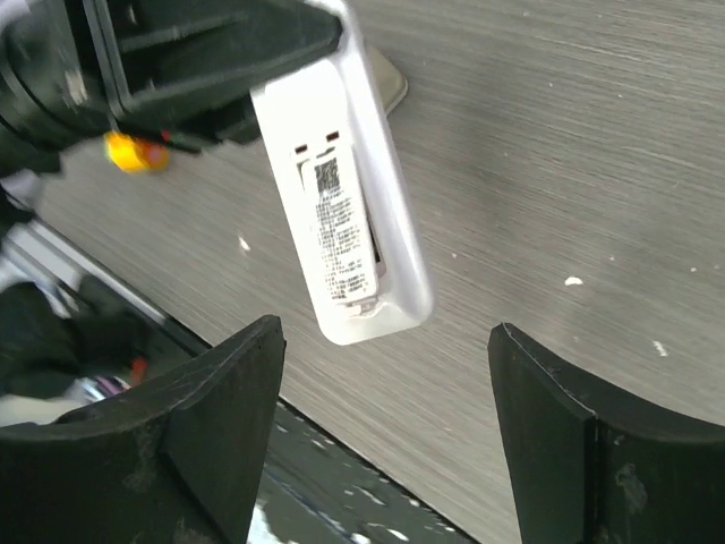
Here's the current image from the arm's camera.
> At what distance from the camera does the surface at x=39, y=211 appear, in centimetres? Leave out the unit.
60.5
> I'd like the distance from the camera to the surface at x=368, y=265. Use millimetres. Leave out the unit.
176
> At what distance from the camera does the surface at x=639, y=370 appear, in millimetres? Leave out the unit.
289
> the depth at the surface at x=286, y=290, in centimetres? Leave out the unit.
42.4
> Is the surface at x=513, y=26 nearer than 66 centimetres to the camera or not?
Yes
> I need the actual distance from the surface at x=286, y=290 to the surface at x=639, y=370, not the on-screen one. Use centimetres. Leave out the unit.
27.4
